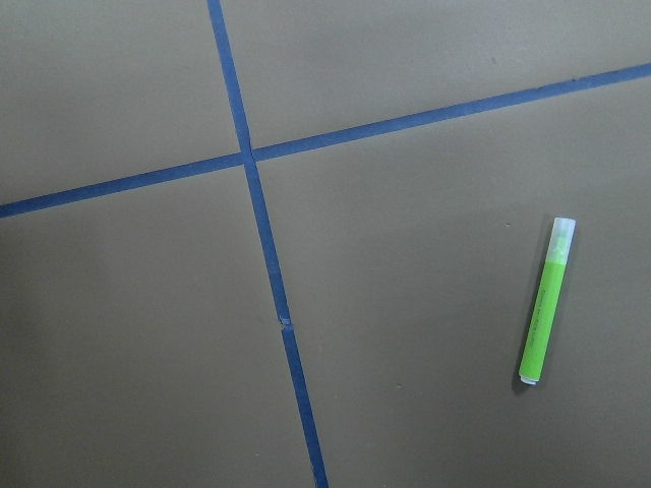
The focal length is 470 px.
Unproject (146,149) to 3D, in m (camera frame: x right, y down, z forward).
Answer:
(-0.140, -0.076, 0.371)

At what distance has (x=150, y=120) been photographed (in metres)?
0.370

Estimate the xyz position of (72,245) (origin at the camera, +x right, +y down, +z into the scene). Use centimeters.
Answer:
(-19.9, -0.1, 37.1)

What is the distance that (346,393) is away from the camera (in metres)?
0.378

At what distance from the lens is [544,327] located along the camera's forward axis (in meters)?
0.374

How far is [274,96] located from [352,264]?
147 millimetres

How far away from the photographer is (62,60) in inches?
14.48

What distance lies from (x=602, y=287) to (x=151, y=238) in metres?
0.362

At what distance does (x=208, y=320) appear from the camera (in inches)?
14.75

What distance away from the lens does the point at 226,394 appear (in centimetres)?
37.6

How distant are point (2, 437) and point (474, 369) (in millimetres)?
380

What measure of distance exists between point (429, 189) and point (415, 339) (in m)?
0.120

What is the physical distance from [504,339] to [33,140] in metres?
0.404

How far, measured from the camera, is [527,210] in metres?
0.378

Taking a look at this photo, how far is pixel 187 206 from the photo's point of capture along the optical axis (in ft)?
1.222

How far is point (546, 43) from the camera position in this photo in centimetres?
37.6

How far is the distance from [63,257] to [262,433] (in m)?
0.210

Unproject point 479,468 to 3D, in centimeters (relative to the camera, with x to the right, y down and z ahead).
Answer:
(12.4, 17.9, 38.1)
